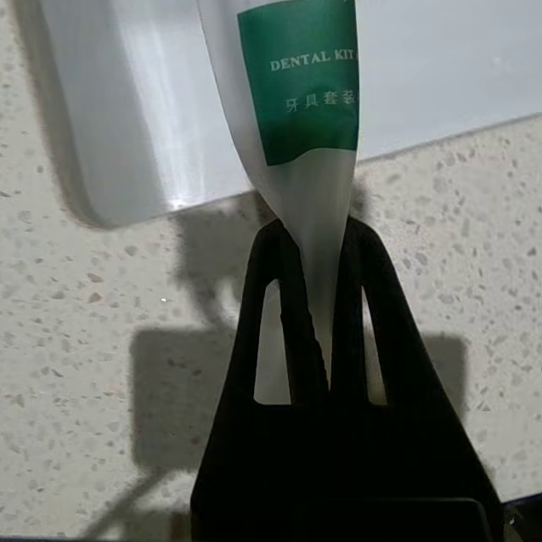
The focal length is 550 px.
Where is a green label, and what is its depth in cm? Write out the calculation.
Position in the image: (297, 32)
Edge pixels: (294, 0), (318, 147)
Span in pixels = sqrt((318 - 294)**2 + (147 - 0)**2) = 149 px
True span ~ 2.7 cm
Distance from the camera = focal length * true span / span in pixels = 550 * 2.7 / 149 = 10.0 cm
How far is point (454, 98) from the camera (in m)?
0.324
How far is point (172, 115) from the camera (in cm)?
32.2
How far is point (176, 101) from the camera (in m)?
0.323
